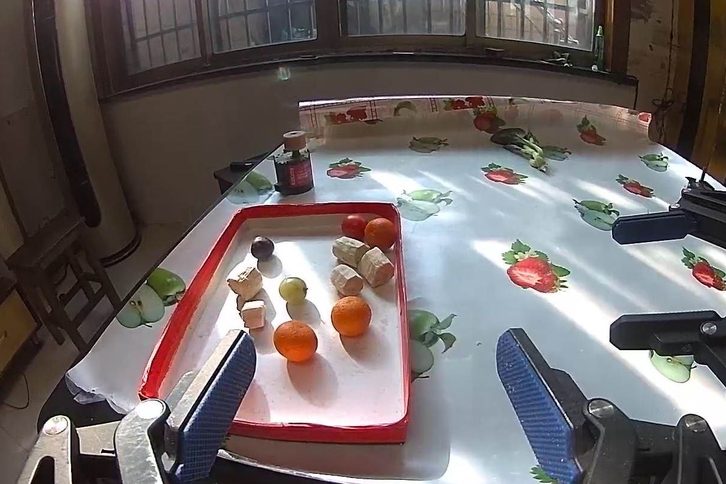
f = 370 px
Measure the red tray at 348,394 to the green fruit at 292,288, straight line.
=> ~12.0 cm
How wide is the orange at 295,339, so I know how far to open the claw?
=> ~3.5 cm
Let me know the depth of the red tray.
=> ~26.1 cm
